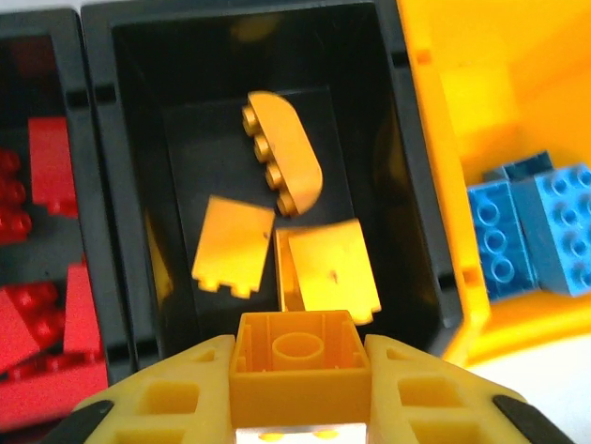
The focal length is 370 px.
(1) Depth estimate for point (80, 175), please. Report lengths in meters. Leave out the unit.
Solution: 0.126
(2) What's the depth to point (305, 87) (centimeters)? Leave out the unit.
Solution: 21.5
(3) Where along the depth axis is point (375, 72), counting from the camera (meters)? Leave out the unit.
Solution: 0.158
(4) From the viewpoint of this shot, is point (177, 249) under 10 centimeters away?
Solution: Nope
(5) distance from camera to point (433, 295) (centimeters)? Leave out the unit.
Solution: 14.3
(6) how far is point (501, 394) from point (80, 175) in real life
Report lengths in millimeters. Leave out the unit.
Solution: 135
